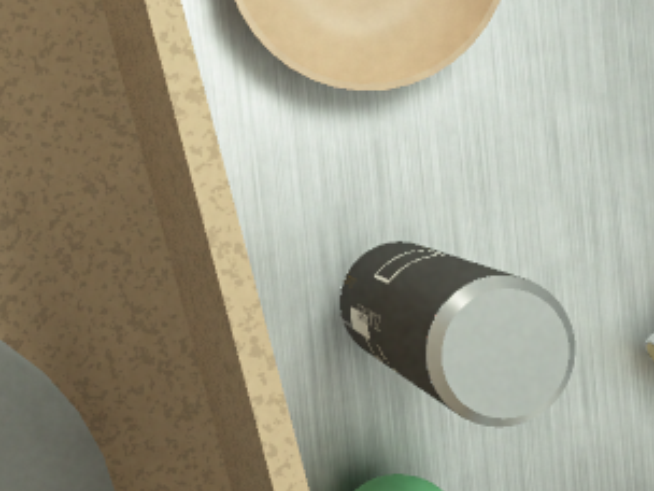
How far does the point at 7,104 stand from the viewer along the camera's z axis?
0.54 meters

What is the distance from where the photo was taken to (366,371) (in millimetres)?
587

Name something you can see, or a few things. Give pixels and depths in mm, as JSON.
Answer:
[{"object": "can", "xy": [461, 330], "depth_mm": 452}]

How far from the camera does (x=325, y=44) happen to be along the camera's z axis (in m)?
0.56

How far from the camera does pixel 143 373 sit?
561 mm

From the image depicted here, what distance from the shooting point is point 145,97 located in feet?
1.53

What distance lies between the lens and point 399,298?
0.50 m

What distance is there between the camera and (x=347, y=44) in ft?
1.85
